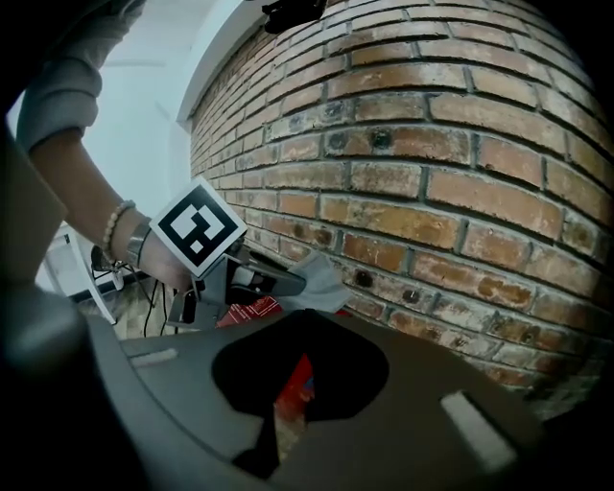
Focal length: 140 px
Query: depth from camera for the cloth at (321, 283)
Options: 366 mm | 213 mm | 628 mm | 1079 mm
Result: 213 mm
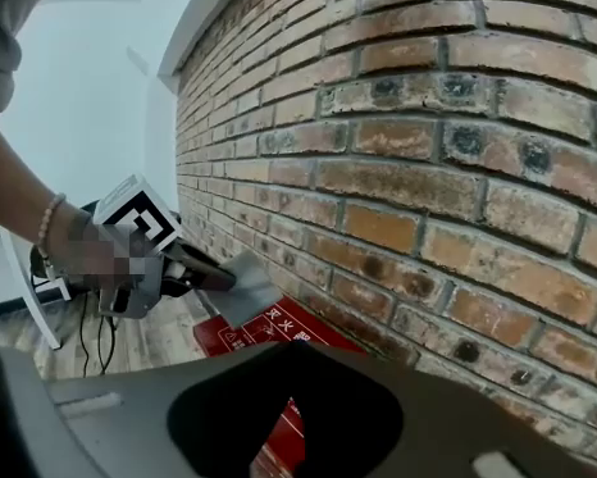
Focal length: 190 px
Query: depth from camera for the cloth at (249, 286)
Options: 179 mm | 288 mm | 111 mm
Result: 288 mm
